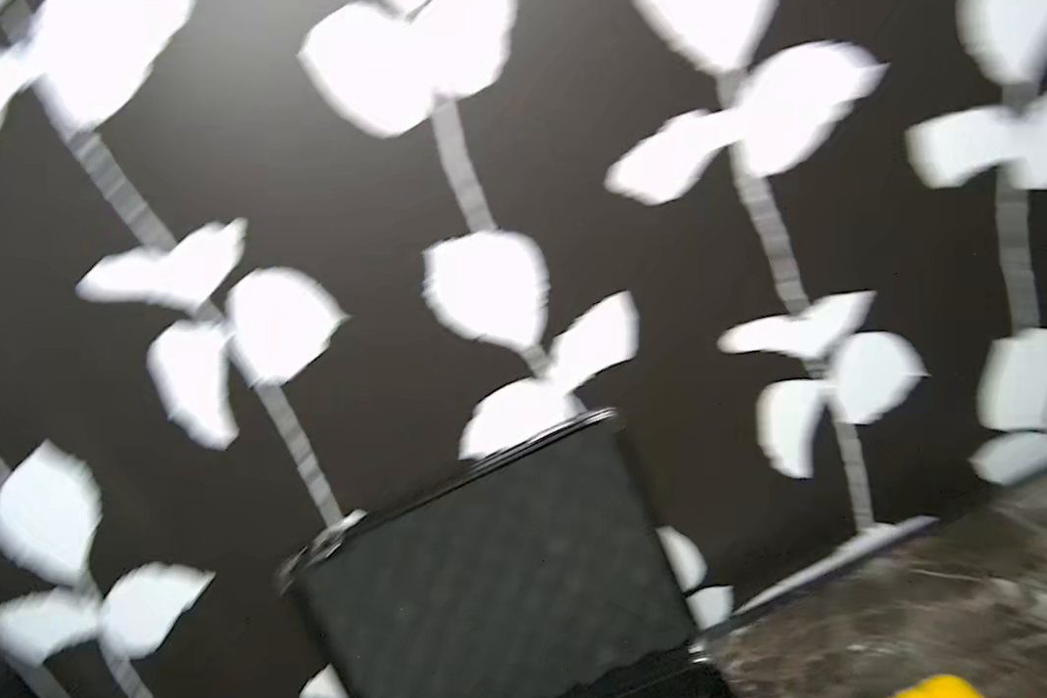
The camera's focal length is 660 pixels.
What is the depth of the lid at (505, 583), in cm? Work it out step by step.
True size ≈ 28.9 cm
Endpoints: (330, 658), (653, 521)
Apparent size = √((653 - 330)² + (658 - 521)²) = 351 px
Distance from the camera = focal length · true size / apparent size = 660 · 28.9 / 351 = 54.3 cm
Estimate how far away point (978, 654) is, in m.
0.48
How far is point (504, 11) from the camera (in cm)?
45.0
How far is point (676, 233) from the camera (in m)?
0.51
